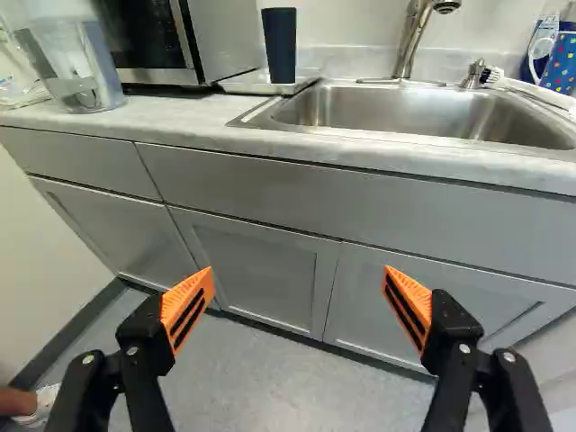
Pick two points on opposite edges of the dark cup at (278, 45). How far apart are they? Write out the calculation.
Physical size ≈ 7.1 cm
Edge pixels: (265, 45), (295, 45)
Size in pixels = 295 − 265 = 30 px
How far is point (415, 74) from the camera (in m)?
0.65
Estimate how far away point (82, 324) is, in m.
0.93
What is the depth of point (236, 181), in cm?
44.5
